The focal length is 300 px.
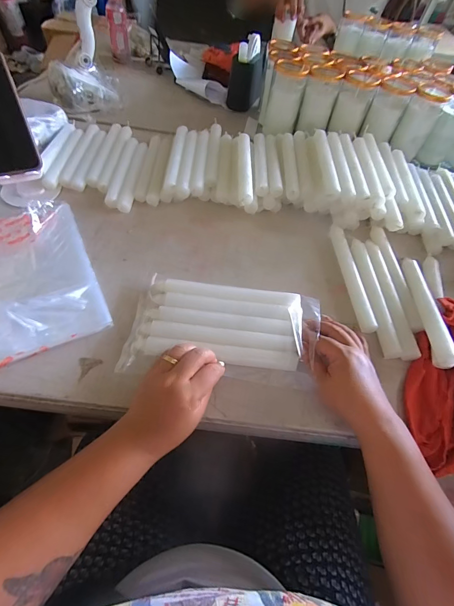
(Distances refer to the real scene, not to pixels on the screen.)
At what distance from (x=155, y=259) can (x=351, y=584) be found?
500 mm

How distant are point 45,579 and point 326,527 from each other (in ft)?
1.11

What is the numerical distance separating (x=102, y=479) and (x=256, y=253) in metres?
0.36

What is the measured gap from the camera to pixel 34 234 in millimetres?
457

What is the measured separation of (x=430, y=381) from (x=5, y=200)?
0.71 m

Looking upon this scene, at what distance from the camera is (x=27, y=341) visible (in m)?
0.36

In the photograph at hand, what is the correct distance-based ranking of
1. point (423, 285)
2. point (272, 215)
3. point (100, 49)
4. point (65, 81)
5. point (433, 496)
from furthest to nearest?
1. point (100, 49)
2. point (65, 81)
3. point (272, 215)
4. point (423, 285)
5. point (433, 496)

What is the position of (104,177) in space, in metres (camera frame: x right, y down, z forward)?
(-0.224, -0.229, 0.554)

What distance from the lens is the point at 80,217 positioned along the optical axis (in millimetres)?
499

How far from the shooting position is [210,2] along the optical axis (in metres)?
1.50

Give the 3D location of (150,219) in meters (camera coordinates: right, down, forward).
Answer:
(-0.131, -0.143, 0.524)

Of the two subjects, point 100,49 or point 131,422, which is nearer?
point 131,422

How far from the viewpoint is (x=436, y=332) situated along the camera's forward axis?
384mm

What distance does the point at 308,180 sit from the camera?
20.19 inches

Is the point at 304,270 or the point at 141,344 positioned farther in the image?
the point at 304,270

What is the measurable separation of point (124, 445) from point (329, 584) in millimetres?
301

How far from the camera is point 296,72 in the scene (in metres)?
0.61

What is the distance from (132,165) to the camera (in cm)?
58.0

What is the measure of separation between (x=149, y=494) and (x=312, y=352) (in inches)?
13.47

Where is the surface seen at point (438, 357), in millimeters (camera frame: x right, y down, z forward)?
(258, 67, 371)

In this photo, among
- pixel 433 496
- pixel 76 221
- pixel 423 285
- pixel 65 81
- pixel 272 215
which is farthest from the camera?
pixel 65 81

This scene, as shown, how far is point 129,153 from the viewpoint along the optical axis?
0.60 metres

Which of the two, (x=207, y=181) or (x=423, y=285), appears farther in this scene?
(x=207, y=181)
